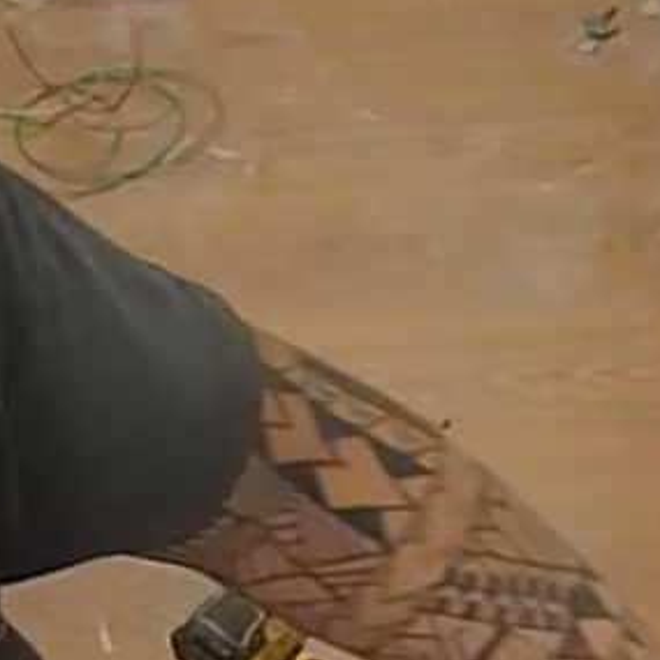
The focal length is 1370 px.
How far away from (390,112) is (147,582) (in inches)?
25.30

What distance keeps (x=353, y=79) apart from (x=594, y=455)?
1.826ft

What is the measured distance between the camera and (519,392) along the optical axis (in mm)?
1269

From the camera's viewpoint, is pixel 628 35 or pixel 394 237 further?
pixel 628 35

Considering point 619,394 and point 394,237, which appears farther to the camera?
point 394,237

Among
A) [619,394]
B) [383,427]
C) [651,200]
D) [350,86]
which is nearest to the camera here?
[383,427]

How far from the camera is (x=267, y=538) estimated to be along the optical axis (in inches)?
18.90

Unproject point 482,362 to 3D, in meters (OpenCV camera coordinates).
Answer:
(0.144, 0.030, 1.293)

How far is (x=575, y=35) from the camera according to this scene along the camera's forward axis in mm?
1576

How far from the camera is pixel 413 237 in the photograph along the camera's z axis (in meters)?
1.42

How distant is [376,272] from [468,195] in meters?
0.14

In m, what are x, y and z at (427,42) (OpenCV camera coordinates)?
(0.112, -0.330, 1.569)

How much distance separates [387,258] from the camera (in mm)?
1404

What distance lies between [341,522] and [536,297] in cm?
89.3

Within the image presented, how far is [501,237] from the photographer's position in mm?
1388

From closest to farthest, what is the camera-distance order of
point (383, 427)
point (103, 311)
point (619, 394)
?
point (103, 311) → point (383, 427) → point (619, 394)

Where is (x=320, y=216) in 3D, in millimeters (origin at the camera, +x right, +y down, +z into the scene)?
(-10, -120, 1445)

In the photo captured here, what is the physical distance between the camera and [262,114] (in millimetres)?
1541

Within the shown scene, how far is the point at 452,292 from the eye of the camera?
4.446 feet

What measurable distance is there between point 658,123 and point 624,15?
19.5 centimetres

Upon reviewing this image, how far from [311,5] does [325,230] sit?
401 millimetres

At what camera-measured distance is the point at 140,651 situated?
107.5 centimetres

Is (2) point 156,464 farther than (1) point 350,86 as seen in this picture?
No
